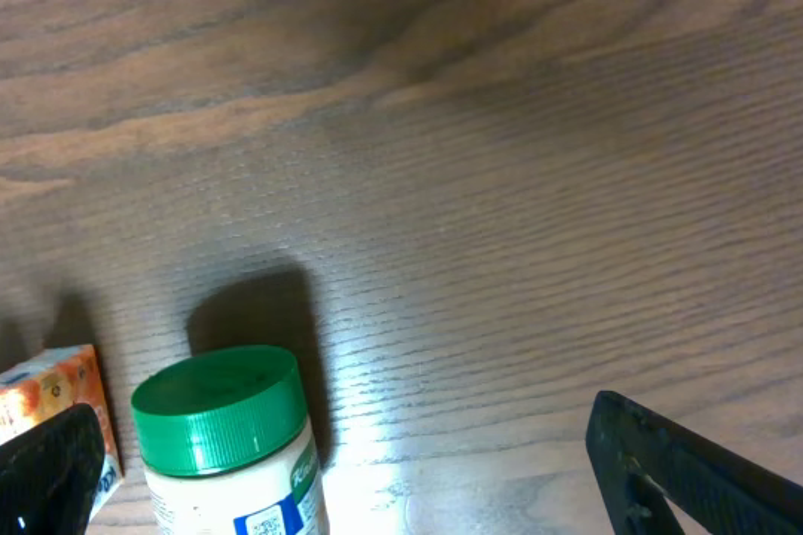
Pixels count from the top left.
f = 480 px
Is the robot's tool lined up with the green-lidded jar at pixel (217,407), allowing 4 centimetres of error? Answer yes or no. Answer: No
Could you estimate how far the green-lidded jar at pixel (217,407) is from the camera? Answer: About 15.9 centimetres
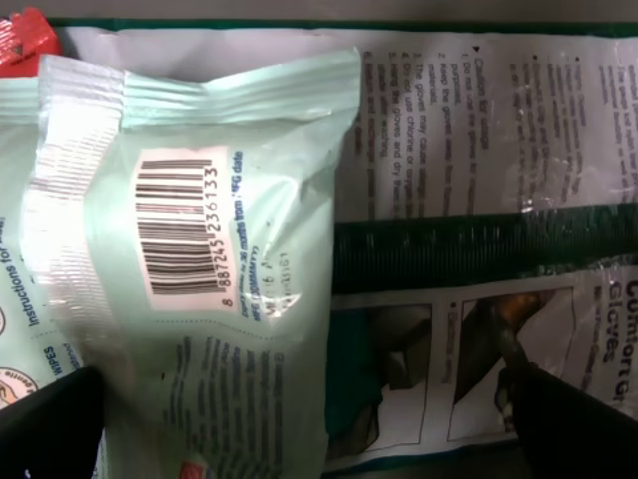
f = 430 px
Is the robot's tool lined up with the teal packet at pixel (177,217), allowing 2.2 centimetres of error? Answer yes or no. Answer: No
Could you estimate how far the teal packet at pixel (177,217) is from the camera? Answer: About 7.9 centimetres
